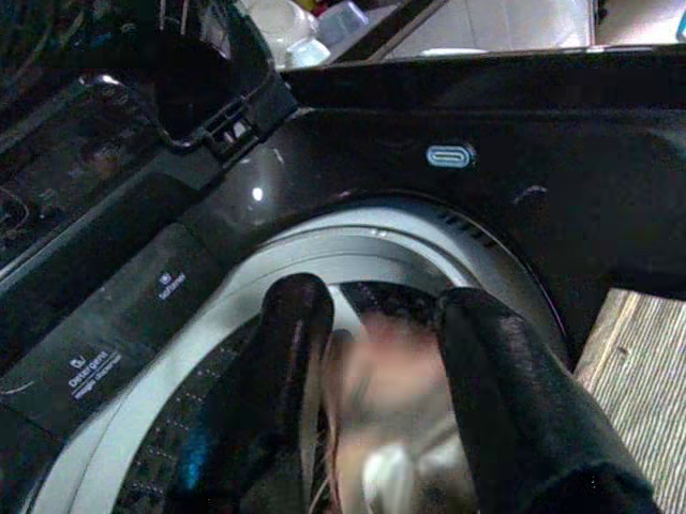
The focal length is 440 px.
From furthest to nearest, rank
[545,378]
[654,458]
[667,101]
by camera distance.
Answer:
1. [667,101]
2. [654,458]
3. [545,378]

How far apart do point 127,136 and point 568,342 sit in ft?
1.120

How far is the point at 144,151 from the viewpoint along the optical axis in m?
0.342

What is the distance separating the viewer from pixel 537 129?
27.7cm

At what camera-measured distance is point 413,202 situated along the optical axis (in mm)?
384

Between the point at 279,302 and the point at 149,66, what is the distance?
0.319 metres

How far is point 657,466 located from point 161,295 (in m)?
0.376

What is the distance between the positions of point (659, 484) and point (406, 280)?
243 mm

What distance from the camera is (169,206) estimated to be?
372 millimetres

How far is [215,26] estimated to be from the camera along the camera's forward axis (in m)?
0.343

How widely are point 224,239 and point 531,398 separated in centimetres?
38.9

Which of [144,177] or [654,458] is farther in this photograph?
[144,177]

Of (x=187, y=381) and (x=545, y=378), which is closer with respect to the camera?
(x=545, y=378)

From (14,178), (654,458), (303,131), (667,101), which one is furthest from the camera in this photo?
(303,131)

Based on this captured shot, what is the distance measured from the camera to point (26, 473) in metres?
0.364

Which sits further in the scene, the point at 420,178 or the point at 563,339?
the point at 420,178

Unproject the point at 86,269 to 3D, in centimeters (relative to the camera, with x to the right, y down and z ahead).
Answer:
(-20.6, 0.9, 34.5)

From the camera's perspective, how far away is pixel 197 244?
407mm

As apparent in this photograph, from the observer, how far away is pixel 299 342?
2.93 inches

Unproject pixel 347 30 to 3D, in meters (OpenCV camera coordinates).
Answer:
(0.002, -0.444, 0.849)

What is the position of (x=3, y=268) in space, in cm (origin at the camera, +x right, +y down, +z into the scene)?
(-24.2, 0.7, 30.7)

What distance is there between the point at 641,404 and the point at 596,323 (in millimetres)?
46

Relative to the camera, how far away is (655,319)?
19.6 cm
